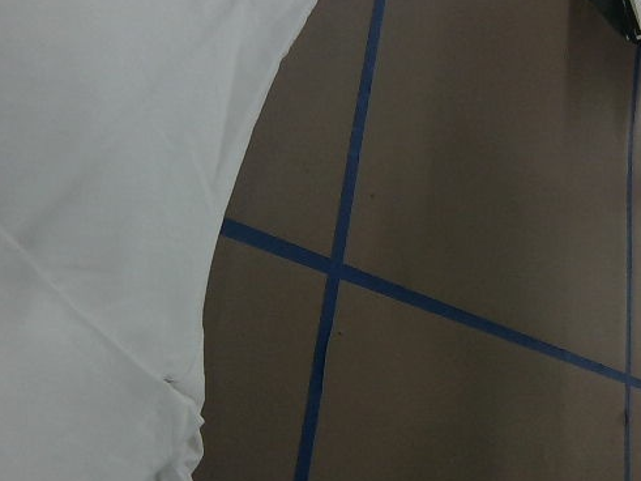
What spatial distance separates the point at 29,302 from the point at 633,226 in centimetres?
62.8

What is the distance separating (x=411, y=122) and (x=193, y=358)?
0.24 metres

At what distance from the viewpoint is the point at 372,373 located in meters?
0.38

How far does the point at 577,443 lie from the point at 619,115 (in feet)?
1.24

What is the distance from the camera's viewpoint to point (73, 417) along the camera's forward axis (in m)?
0.26

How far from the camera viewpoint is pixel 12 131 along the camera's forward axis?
0.26 m

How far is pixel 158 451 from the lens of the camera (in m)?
0.28

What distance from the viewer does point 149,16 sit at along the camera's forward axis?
0.31 meters

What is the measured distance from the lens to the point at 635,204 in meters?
0.68

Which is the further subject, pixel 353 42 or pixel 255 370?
pixel 353 42

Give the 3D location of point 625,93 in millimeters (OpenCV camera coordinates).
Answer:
(363, -175, 704)

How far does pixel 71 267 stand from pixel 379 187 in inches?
8.27

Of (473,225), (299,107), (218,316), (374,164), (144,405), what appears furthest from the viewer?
(473,225)

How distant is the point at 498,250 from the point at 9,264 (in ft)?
1.18

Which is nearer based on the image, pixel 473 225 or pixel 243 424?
pixel 243 424

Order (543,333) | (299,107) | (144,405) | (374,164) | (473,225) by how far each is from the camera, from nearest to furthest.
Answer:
(144,405) → (299,107) → (374,164) → (473,225) → (543,333)

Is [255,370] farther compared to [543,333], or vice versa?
[543,333]

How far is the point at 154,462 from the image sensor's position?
278mm

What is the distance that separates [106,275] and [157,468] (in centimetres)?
9.0

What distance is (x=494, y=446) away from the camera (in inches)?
17.87

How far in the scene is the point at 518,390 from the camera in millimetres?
484

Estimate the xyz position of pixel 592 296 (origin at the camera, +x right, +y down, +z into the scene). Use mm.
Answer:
(267, 55, 584)

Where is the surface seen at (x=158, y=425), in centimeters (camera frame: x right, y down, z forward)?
(-7.3, 8.4, 28.0)
